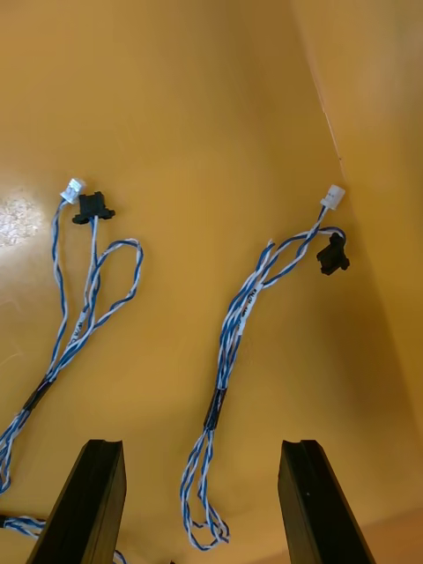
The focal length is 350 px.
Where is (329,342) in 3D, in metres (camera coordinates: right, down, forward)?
(0.053, 0.026, 0.147)

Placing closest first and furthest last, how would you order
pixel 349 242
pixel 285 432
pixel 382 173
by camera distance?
pixel 382 173
pixel 349 242
pixel 285 432

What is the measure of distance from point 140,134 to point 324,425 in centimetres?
14.5

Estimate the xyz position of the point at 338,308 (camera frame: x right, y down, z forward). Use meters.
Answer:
(0.056, 0.011, 0.143)

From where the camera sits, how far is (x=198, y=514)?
0.17 metres

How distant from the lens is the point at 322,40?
0.378ft

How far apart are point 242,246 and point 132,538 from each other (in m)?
0.15

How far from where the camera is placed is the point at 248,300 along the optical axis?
0.447 ft

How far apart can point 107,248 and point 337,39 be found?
106 millimetres

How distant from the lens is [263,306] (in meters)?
0.14

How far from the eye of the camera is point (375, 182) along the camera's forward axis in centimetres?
12.1

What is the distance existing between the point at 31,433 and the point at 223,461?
8.8cm

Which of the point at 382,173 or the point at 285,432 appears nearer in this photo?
the point at 382,173

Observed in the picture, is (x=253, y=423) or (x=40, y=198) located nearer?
(x=40, y=198)

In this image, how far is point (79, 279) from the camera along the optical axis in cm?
13.8

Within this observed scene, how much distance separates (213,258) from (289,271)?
31 mm

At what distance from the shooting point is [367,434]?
15.8cm

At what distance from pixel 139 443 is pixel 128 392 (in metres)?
0.03

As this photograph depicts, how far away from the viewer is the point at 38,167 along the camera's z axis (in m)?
0.13

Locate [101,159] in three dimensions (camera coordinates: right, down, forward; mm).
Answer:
(-38, -45, 129)

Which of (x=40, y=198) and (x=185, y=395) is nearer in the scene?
(x=40, y=198)

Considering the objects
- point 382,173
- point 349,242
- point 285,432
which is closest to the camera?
point 382,173

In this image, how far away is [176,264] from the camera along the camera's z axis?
0.14 m
